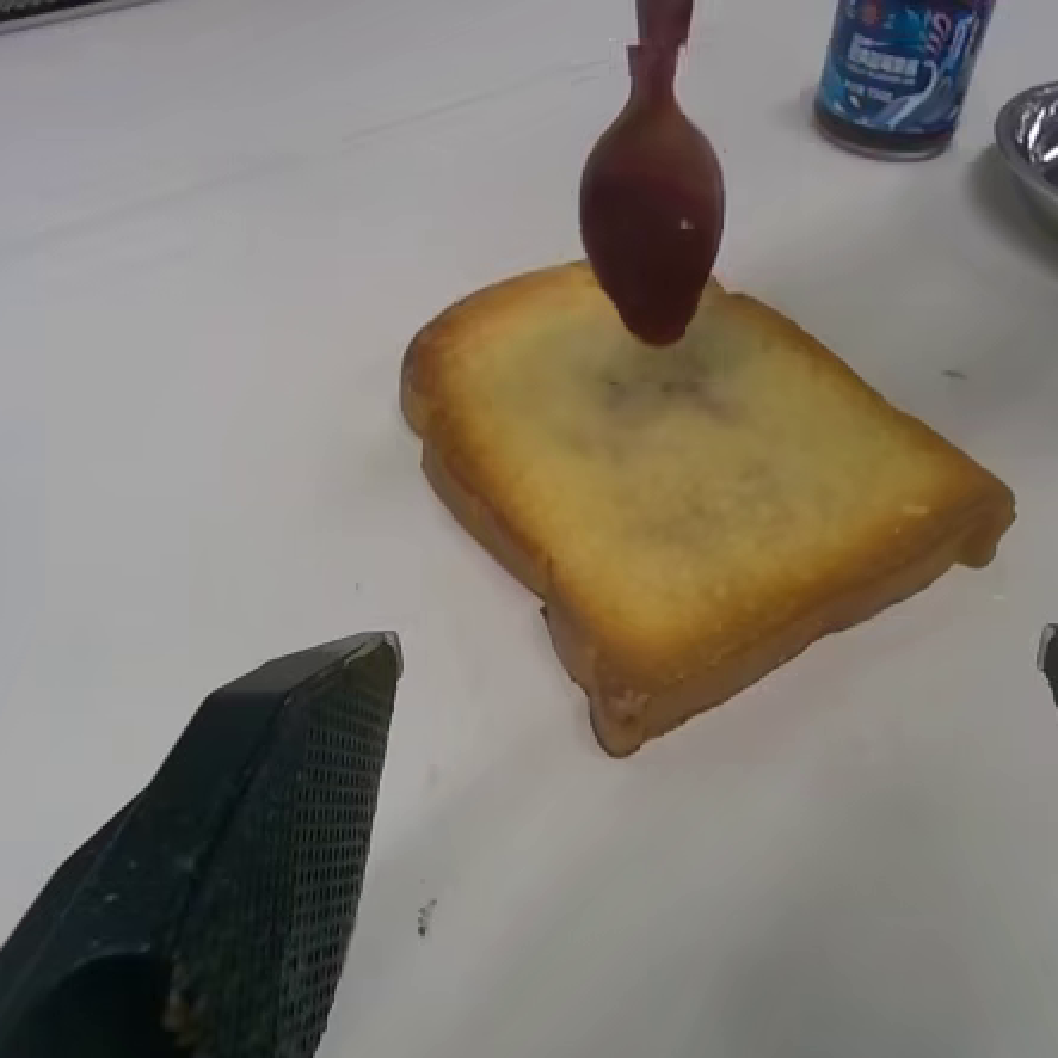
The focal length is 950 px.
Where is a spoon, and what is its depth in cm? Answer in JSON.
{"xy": [653, 204], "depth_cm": 18.5}
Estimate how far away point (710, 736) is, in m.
0.194
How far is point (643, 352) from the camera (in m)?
0.244
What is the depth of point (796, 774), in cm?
18.9
